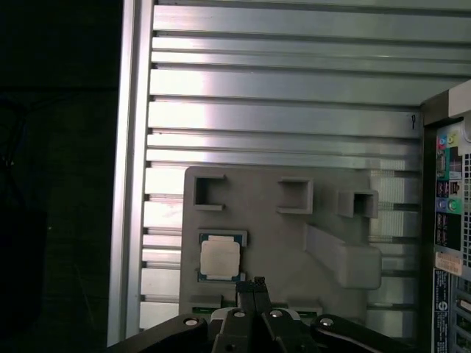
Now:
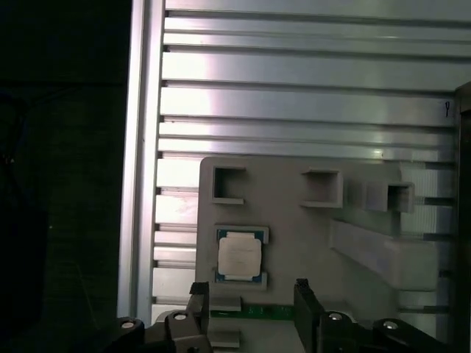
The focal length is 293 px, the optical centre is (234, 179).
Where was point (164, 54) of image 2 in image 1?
[152, 71]
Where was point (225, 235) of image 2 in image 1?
[207, 239]
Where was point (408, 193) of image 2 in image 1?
[373, 200]
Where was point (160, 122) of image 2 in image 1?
[148, 134]
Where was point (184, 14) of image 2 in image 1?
[171, 34]
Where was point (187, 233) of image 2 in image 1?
[173, 236]
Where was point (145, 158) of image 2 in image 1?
[134, 167]
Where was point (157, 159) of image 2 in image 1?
[146, 168]
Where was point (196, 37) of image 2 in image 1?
[183, 55]
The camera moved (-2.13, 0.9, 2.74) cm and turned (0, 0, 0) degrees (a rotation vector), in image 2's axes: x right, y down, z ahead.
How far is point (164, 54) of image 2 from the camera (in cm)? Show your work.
In image 1: (152, 71)
Lens distortion: small
Corrected for the turn = (152, 71) rotated by (0, 0, 0) degrees = (152, 71)
Shift in y = 71 - 54 = 17 px
Pixels from centre = 71 - 179 = -108 px
Depth = (focal length · move down - pixels from centre · move ahead) / shift = (293 · 0.9 - (-108) · 2.74) / 17 = (263.7 - (-295.92)) / 17 = 559.62 / 17 = 32.9 cm
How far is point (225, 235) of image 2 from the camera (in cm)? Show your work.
In image 1: (207, 239)
Lens distortion: small
Corrected for the turn = (207, 239) rotated by (0, 0, 0) degrees = (207, 239)
Shift in x = 207 - 225 = -18 px
Pixels from centre = 207 - 234 = -27 px
Depth = (focal length · move right - pixels from centre · move ahead) / shift = (293 · (-2.13) - (-27) · 2.74) / (-18) = (-624.09 - (-73.98)) / (-18) = -550.11 / (-18) = 30.6 cm
